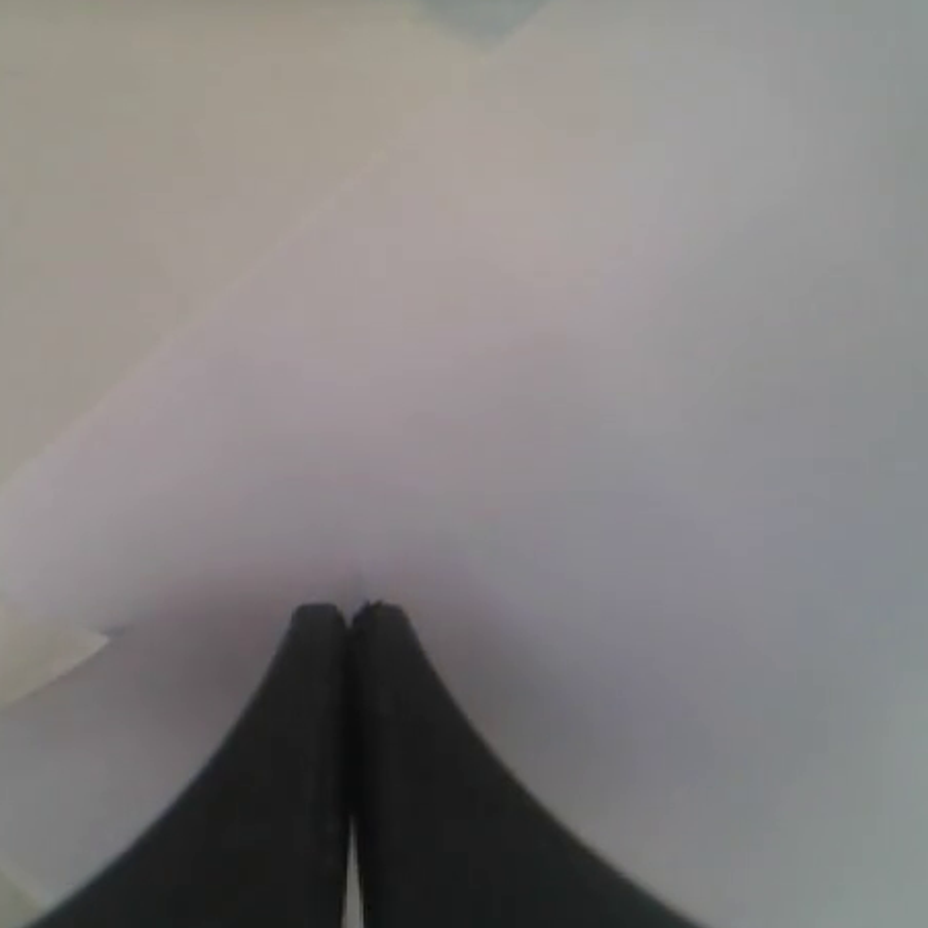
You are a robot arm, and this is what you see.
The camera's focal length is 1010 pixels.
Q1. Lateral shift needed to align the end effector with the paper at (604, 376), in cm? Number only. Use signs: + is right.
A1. 4.2

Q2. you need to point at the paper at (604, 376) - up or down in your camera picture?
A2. up

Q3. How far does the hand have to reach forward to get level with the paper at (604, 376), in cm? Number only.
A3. 5.3

